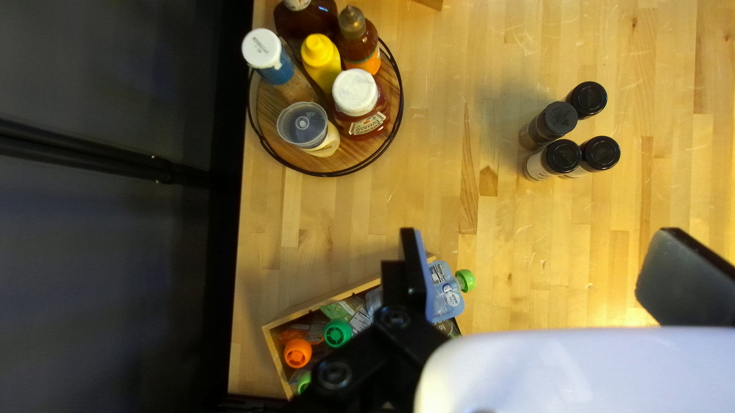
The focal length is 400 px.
Edge to edge, how wide is the white lid at (356, 88)? Answer in mm. Tell me briefly.
Answer: Side to side, the width of the white lid at (356, 88) is about 52 mm.
The yellow squeeze bottle is how far from the camera? Answer in mm. Tell me briefly.
Answer: The yellow squeeze bottle lies at roughly 482 mm from the camera.
